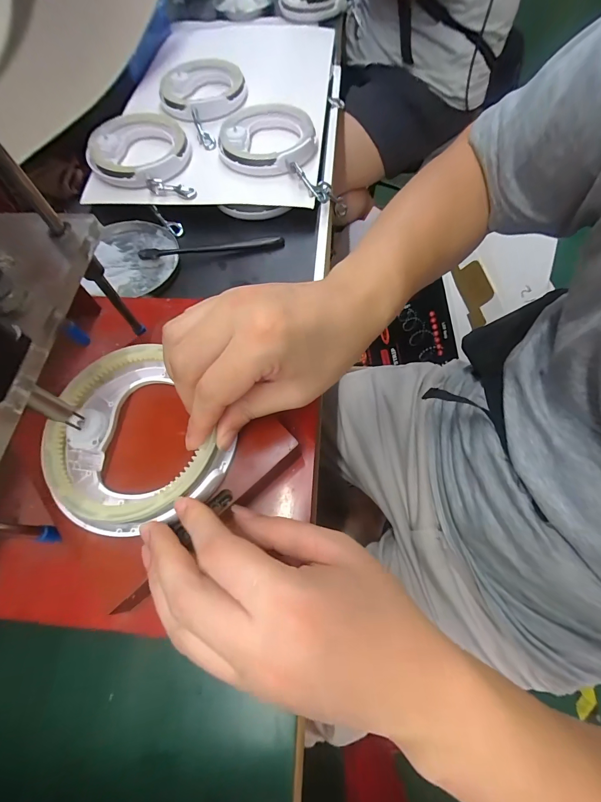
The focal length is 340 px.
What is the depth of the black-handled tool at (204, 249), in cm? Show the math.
Edges: (138, 256), (284, 241)
True size across the view ≈ 18.1 cm
Size in pixels = sqrt((284 - 138)^2 + (256 - 241)^2) = 147 px
Depth = focal length * true size / size in pixels = 340 * 18.1 / 147 = 41.9 cm
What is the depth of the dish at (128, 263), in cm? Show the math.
Edges: (97, 257), (179, 257)
True size across the view ≈ 10.2 cm
Size in pixels = 179 - 97 = 82 px
Depth = focal length * true size / size in pixels = 340 * 10.2 / 82 = 42.3 cm
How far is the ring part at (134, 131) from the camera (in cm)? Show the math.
Edges: (85, 152), (191, 152)
True size across the view ≈ 14.3 cm
Size in pixels = 191 - 85 = 106 px
Depth = focal length * true size / size in pixels = 340 * 14.3 / 106 = 45.9 cm
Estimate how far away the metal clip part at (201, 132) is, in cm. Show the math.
Edges: (191, 109), (215, 148)
True size across the view ≈ 6.5 cm
Size in pixels = sqrt((215 - 191)^2 + (148 - 109)^2) = 46 px
Depth = focal length * true size / size in pixels = 340 * 6.5 / 46 = 48.0 cm
